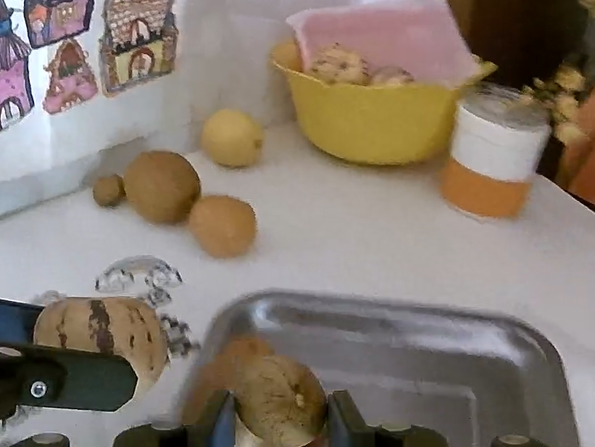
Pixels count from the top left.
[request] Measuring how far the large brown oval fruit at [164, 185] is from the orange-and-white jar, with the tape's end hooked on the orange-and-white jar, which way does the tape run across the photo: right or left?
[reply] Left.
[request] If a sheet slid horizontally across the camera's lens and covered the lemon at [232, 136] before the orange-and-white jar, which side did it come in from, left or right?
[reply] Left.
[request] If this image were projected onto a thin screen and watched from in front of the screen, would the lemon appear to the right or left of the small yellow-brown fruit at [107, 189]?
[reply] Right.
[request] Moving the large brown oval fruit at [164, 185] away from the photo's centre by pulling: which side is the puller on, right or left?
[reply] Left.
